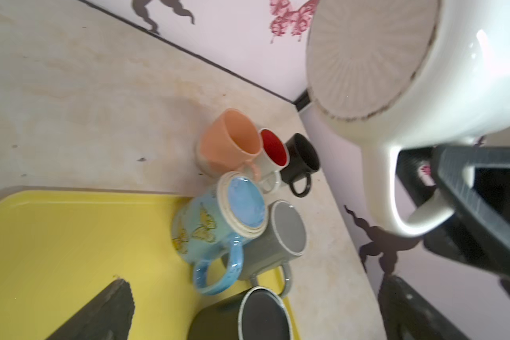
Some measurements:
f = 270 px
How much further along its pointing direction must the tool tip go to reach the level of the orange mug at (231, 144)? Tell me briefly. -> Around 31.1 centimetres forward.
Camera view: the orange mug at (231, 144) left or right of the gripper? Tell me briefly. -> Should be left.
